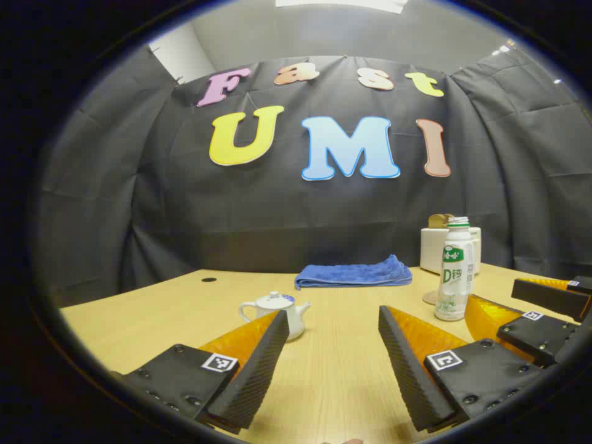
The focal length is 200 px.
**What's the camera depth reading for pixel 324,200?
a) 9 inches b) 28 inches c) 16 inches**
b

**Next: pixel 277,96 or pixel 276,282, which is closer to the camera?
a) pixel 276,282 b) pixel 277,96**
a

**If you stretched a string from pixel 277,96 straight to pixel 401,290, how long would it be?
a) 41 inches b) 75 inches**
a

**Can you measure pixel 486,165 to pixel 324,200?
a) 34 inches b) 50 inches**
a

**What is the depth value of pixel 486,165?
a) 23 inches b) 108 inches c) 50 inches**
a

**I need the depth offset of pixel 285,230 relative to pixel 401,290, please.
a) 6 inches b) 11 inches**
b

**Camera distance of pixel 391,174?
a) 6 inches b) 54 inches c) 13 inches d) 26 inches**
d

